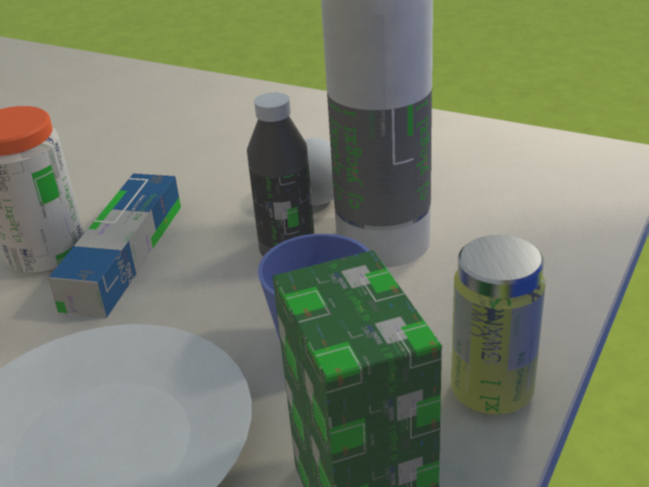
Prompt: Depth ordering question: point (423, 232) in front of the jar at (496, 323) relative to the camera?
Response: No.

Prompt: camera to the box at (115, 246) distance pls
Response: 0.755 m.

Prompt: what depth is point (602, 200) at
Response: 0.840 m.

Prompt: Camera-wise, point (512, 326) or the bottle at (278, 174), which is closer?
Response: Point (512, 326).

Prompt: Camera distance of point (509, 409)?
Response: 0.605 m.

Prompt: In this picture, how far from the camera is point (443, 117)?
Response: 1.010 m.

